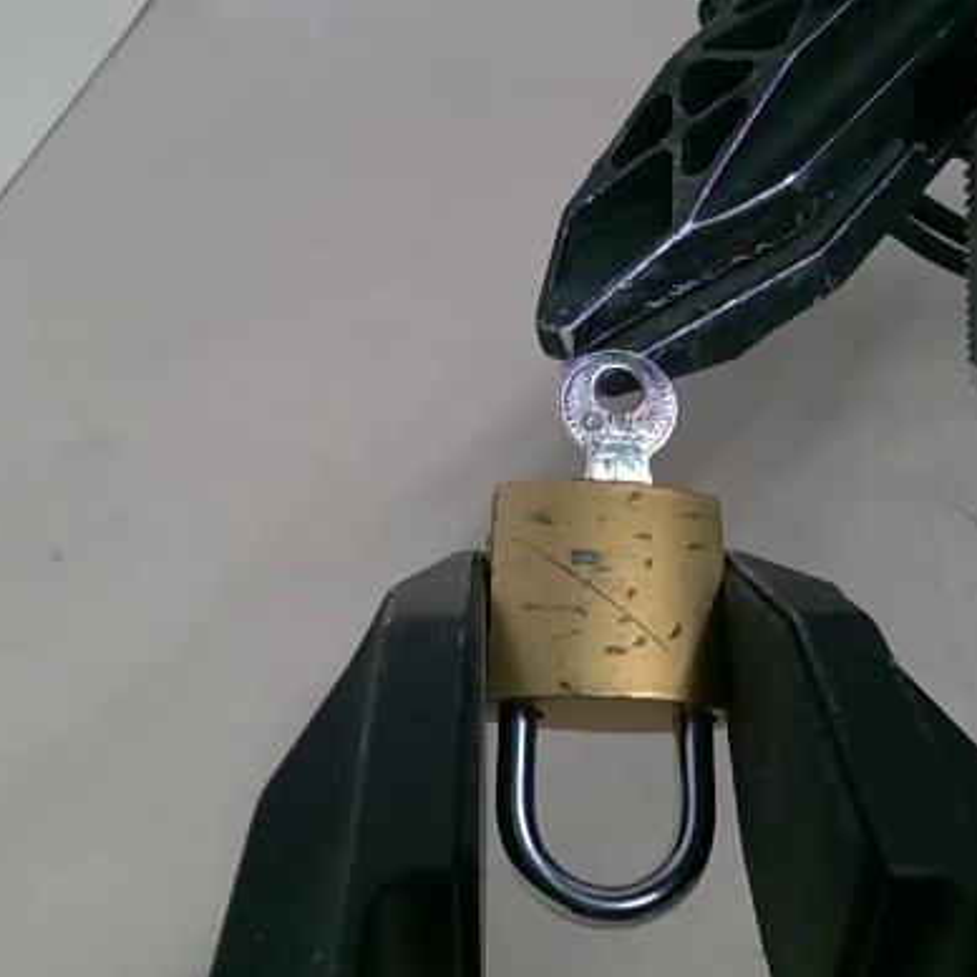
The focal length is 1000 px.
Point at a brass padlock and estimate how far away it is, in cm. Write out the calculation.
Position in the image: (603, 560)
Opposite edges: (605, 353), (605, 922)
Apparent size = 922 - 353 = 569 px
Physical size: about 5.9 cm
Distance from the camera = focal length * physical size / apparent size = 1000 * 5.9 / 569 = 10.4 cm
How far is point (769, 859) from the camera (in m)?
0.081
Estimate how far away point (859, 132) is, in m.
0.109
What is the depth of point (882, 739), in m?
0.069
